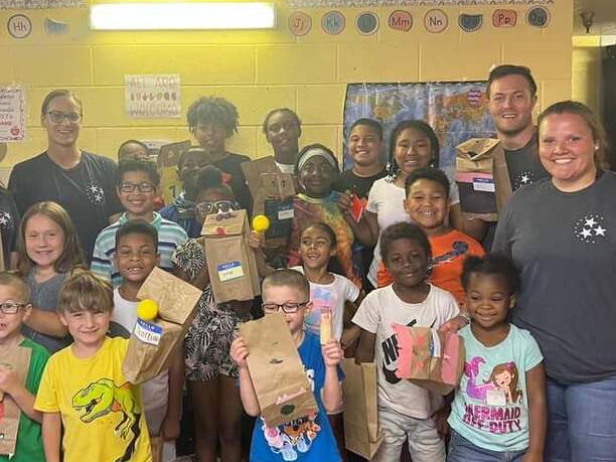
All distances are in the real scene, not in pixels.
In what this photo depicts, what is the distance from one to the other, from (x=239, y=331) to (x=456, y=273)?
95 centimetres

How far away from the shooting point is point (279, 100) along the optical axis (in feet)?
10.9

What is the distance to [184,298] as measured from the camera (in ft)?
6.65

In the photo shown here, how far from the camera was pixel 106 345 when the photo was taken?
2.12 metres

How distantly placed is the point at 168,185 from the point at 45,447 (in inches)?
57.5

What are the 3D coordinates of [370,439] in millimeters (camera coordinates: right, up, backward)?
(203, -682, -2331)

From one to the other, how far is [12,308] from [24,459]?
46 cm

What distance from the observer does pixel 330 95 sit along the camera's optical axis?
131 inches

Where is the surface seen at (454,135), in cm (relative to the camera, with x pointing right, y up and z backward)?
(70, 46, -337)

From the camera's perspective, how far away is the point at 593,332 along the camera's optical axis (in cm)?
211

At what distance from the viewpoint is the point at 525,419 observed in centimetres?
216

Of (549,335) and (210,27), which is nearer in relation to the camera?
(549,335)

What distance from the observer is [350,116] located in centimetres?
334

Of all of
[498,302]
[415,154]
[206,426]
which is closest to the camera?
[498,302]

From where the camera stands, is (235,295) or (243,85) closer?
(235,295)

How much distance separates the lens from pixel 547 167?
2179mm

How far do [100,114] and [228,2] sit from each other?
82 cm

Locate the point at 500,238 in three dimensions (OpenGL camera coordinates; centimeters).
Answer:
(62, -2, -231)

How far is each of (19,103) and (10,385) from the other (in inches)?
65.3

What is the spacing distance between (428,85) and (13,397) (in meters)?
2.30

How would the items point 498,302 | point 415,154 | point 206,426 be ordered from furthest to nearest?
1. point 415,154
2. point 206,426
3. point 498,302

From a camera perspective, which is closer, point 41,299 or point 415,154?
point 41,299

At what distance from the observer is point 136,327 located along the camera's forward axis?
6.47 ft
